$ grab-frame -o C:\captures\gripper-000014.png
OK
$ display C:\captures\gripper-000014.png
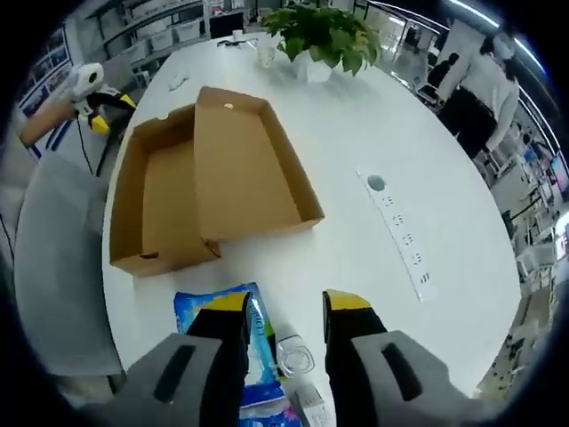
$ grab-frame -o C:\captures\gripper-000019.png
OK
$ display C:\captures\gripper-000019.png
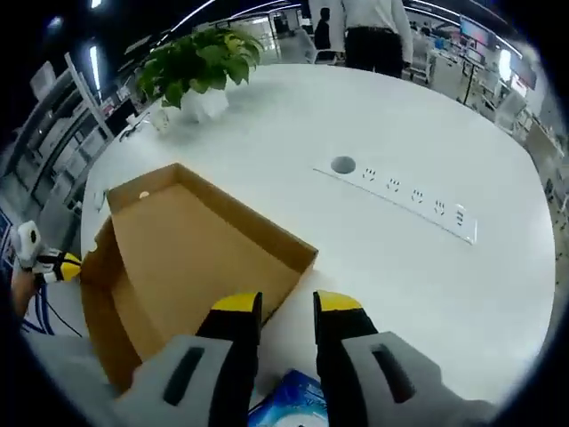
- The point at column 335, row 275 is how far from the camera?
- 20.0 cm
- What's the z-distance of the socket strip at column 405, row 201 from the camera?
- 23.1 cm
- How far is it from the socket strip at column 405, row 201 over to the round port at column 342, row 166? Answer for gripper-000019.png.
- 11.4 cm
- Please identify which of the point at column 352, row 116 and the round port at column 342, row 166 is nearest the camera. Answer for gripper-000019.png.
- the round port at column 342, row 166
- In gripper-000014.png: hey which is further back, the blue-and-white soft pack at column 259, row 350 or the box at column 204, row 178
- the box
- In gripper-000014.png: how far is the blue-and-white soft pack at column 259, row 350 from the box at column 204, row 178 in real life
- 23.5 cm
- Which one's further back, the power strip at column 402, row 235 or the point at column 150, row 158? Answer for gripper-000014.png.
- the point at column 150, row 158
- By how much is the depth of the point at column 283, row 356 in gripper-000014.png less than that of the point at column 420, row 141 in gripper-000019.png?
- 10.2 cm
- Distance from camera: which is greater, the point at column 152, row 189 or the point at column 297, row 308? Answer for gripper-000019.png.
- the point at column 152, row 189
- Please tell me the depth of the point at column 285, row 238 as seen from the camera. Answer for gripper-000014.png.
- 28.8 cm
